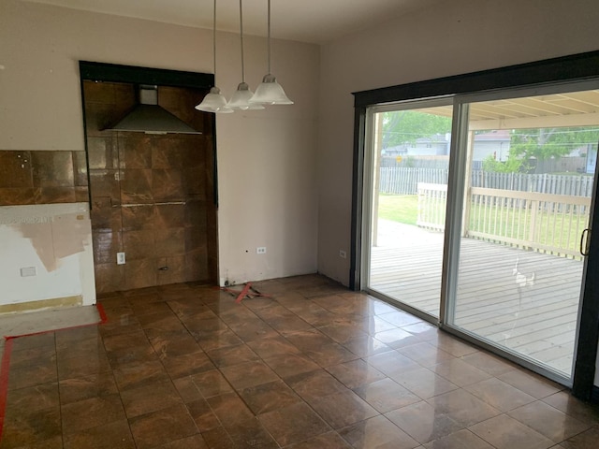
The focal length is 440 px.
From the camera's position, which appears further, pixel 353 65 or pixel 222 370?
pixel 353 65

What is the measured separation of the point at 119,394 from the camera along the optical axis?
285 centimetres

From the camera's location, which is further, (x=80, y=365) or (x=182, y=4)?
(x=182, y=4)

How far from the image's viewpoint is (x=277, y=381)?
3.04m

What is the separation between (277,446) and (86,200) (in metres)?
3.17

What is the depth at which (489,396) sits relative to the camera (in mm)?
2881

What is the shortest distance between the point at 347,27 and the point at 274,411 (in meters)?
3.72

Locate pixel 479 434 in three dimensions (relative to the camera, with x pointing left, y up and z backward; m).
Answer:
(-1.02, -1.19, -2.48)

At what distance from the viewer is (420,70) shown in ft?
12.8

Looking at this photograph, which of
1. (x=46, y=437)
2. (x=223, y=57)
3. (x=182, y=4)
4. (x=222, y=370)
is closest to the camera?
(x=46, y=437)

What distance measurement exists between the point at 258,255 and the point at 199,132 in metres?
1.60

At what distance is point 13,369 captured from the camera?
10.3ft

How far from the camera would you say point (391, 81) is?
4238mm

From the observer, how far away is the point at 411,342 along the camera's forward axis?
12.1 ft

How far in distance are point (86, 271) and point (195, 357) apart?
1.82m

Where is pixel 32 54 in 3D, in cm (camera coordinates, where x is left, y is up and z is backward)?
(241, 153, -394)

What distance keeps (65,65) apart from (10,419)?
3.08 meters

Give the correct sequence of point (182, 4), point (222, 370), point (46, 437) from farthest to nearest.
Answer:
point (182, 4), point (222, 370), point (46, 437)

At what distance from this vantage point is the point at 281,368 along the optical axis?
3229mm

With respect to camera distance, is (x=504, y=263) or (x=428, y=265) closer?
(x=504, y=263)

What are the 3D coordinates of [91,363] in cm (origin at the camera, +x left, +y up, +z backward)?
(155, -104, -326)

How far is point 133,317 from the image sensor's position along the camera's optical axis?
13.6 feet

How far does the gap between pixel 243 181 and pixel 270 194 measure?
1.26 ft
